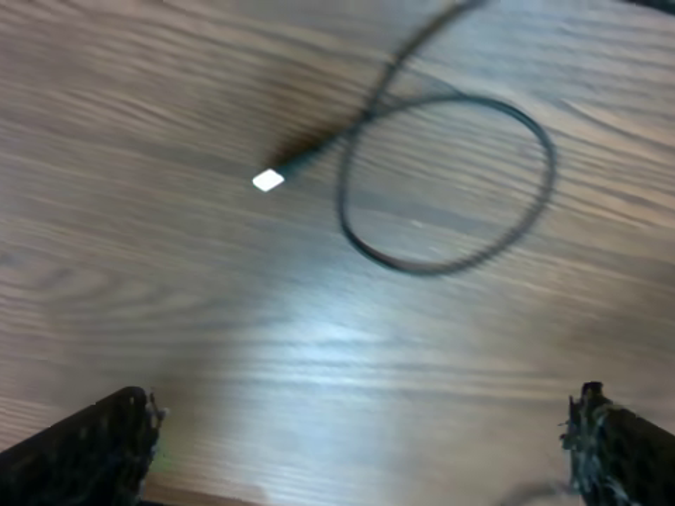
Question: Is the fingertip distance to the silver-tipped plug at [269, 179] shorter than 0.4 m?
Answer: yes

